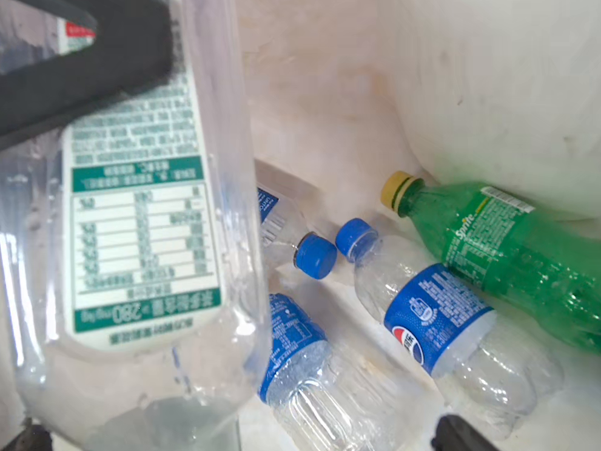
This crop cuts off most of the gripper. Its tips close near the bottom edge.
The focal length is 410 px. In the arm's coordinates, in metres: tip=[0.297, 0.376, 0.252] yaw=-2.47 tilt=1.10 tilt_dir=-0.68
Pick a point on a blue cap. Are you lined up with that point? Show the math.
Blue cap: pixel (314, 260)
Going straight down, the gripper lands at: (238, 441)
Error right in the picture ~ -0.017 m (as if seen from straight overhead; perspective puts the point's pixel right of the landing spot)
Error up in the picture ~ 0.135 m
Picture right, in the arm's axes = (cos(yaw), sin(yaw)) = (cos(-2.47), sin(-2.47)) = (-0.783, -0.622)
Picture up, in the arm's axes = (-sin(yaw), cos(yaw)) = (0.622, -0.783)
Move = error right * picture right + error up * picture up = -0.017 * (-0.783, -0.622) + 0.135 * (0.622, -0.783) = (0.097, -0.095) m
Target = tip + move = (0.297, 0.376) + (0.097, -0.095) = (0.394, 0.281) m
Length of the move = sqrt(0.097**2 + (-0.095)**2) = 0.136 m
Lined up (within 0.02 m)? 0.136 >= 0.02, so no
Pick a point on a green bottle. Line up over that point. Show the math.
Green bottle: pixel (572, 280)
Going straight down, the gripper lands at: (238, 441)
Error right in the picture ~ 0.132 m
Error up in the picture ~ 0.084 m
Picture right, in the arm's axes = (cos(yaw), sin(yaw)) = (cos(-2.47), sin(-2.47)) = (-0.783, -0.622)
Picture up, in the arm's axes = (-sin(yaw), cos(yaw)) = (0.622, -0.783)
Move = error right * picture right + error up * picture up = 0.132 * (-0.783, -0.622) + 0.084 * (0.622, -0.783) = (-0.051, -0.148) m
Target = tip + move = (0.297, 0.376) + (-0.051, -0.148) = (0.246, 0.228) m
Length of the move = sqrt((-0.051)**2 + (-0.148)**2) = 0.157 m
Lined up before the move (within 0.02 m)? 0.157 >= 0.02, so no
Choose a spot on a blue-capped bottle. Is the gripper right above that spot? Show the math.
Blue-capped bottle: pixel (480, 356)
Going straight down, the gripper lands at: (238, 441)
Error right in the picture ~ 0.074 m
Error up in the picture ~ 0.052 m
Picture right, in the arm's axes = (cos(yaw), sin(yaw)) = (cos(-2.47), sin(-2.47)) = (-0.783, -0.622)
Picture up, in the arm's axes = (-sin(yaw), cos(yaw)) = (0.622, -0.783)
Move = error right * picture right + error up * picture up = 0.074 * (-0.783, -0.622) + 0.052 * (0.622, -0.783) = (-0.026, -0.087) m
Target = tip + move = (0.297, 0.376) + (-0.026, -0.087) = (0.271, 0.289) m
Length of the move = sqrt((-0.026)**2 + (-0.087)**2) = 0.091 m
Lined up (within 0.02 m)? 0.091 >= 0.02, so no
